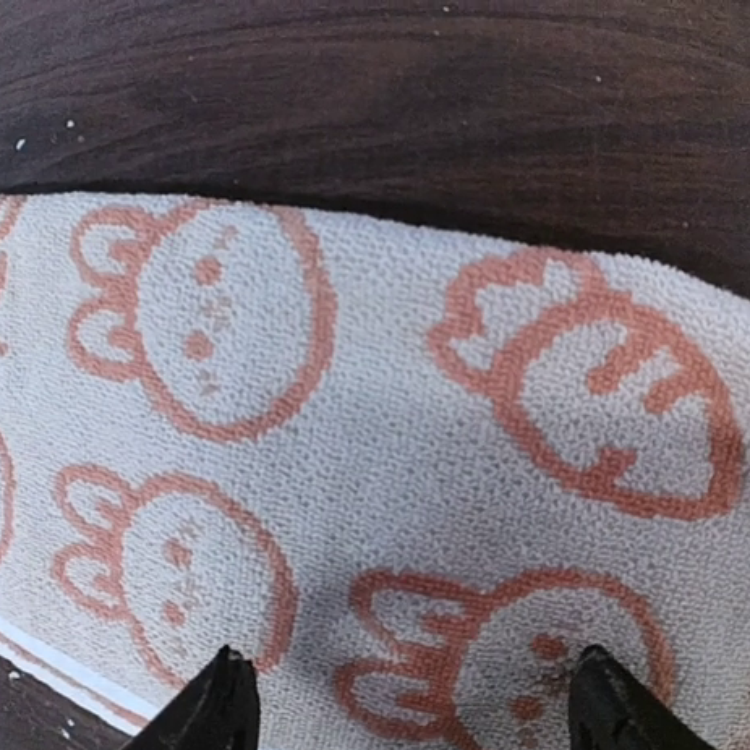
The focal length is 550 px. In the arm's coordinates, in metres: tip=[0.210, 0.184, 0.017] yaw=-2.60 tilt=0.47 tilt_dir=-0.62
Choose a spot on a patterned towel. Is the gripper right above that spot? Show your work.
Patterned towel: at (405, 462)
Going straight down, the gripper lands at: (414, 671)
Offset right in the picture: about -0.001 m
Offset up in the picture: about 0.041 m
Picture right, in the arm's axes = (cos(yaw), sin(yaw)) = (cos(-2.60), sin(-2.60)) = (-0.857, -0.516)
Picture up, in the arm's axes = (-sin(yaw), cos(yaw)) = (0.516, -0.857)
Move = offset right * picture right + offset up * picture up = -0.001 * (-0.857, -0.516) + 0.041 * (0.516, -0.857) = (0.022, -0.035) m
Goal = tip + move = (0.210, 0.184) + (0.022, -0.035) = (0.232, 0.149) m
Distance to move = sqrt(0.022^2 + (-0.035)^2) = 0.041 m
Lined up (within 0.02 m)? 0.041 >= 0.02, so no
